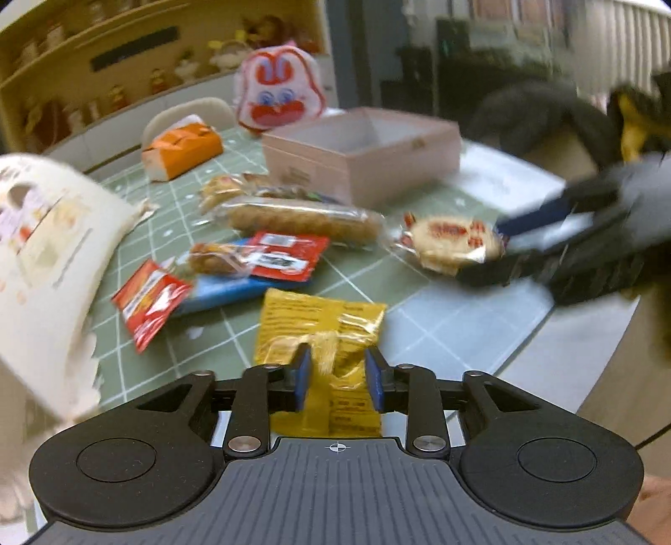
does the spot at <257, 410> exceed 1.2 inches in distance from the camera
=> Yes
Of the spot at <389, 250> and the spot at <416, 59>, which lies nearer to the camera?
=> The spot at <389, 250>
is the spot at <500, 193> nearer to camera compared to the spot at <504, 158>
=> Yes
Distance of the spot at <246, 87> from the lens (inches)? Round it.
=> 24 inches
